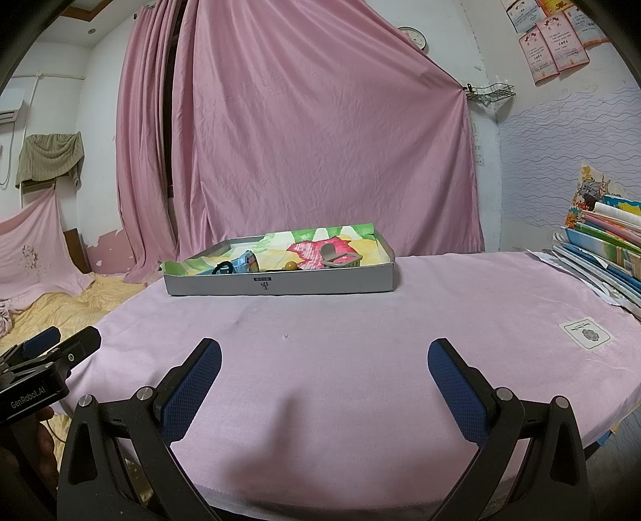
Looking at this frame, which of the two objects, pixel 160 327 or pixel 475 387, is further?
pixel 160 327

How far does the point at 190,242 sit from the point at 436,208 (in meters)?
1.22

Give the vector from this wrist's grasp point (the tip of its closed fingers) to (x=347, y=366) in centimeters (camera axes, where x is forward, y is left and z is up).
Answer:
(5.2, -1.8, -3.8)

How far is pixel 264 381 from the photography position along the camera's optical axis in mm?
169

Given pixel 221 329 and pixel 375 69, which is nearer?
pixel 221 329

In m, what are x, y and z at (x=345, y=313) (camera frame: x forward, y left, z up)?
(0.259, -0.025, -0.045)

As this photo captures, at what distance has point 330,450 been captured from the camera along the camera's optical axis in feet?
0.36

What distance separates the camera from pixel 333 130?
3.341ft

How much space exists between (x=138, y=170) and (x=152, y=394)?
5.918 feet

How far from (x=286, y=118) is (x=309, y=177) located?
33.4cm

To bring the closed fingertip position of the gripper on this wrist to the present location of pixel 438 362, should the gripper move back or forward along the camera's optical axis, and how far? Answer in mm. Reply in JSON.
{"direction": "back", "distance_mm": 33}

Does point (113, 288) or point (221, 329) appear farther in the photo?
point (113, 288)

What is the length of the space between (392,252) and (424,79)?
1120 mm

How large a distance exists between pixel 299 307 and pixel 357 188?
921 millimetres

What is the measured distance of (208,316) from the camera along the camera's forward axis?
0.887ft

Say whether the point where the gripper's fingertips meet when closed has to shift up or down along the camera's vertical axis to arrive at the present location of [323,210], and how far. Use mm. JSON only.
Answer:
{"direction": "up", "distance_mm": 312}

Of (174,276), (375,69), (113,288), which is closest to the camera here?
(174,276)

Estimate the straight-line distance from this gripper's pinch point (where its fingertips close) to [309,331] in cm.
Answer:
10.6

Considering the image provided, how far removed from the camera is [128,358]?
183mm

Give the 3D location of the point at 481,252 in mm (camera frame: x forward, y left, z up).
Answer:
(1108, -847, 95)

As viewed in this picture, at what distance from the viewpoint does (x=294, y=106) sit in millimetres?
1000

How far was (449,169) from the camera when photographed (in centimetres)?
99.0

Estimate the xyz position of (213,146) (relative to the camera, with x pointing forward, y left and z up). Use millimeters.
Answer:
(1011, 529, 608)

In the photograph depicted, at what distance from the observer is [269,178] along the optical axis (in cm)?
107.3

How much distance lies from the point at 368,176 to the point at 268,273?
0.92 meters

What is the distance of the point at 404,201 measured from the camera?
1.06m

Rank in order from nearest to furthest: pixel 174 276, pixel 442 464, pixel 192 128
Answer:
pixel 442 464
pixel 174 276
pixel 192 128
